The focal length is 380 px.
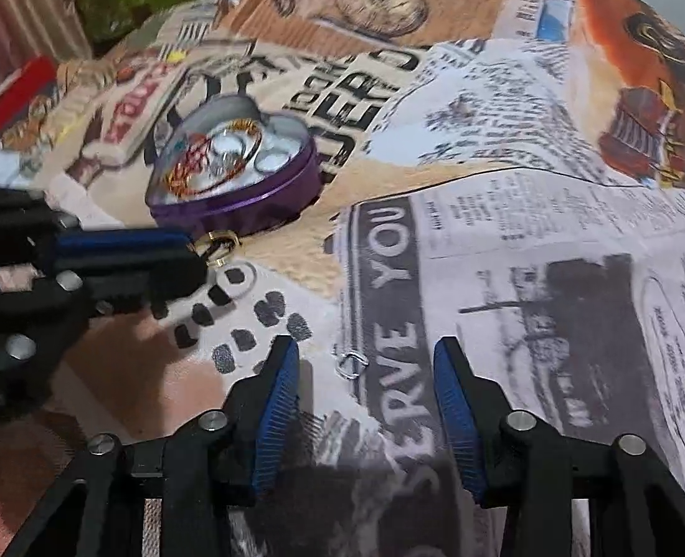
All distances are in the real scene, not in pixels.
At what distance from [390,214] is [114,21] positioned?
5.530ft

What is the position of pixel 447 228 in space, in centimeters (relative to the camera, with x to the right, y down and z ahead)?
(4.4, -2.0, 15.6)

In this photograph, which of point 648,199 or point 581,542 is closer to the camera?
point 581,542

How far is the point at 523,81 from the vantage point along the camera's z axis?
0.249 m

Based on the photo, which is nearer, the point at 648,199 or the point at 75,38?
the point at 648,199

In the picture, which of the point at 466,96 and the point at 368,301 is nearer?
the point at 368,301

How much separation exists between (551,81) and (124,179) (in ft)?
1.180

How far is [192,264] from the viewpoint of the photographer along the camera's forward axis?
122 mm

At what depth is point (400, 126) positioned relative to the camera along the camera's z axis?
0.764 feet

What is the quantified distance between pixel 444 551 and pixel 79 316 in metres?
0.124

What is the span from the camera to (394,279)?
0.150 m

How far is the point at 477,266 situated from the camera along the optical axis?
0.499ft

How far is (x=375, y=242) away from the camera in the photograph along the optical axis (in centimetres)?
15.4

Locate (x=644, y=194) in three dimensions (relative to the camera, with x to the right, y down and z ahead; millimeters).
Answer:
(192, -50, 184)

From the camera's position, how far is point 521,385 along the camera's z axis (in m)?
0.128

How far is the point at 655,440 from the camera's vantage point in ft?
0.370

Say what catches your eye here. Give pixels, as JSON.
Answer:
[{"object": "small silver ring", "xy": [352, 365]}]

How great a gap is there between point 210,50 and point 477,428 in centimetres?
52.4
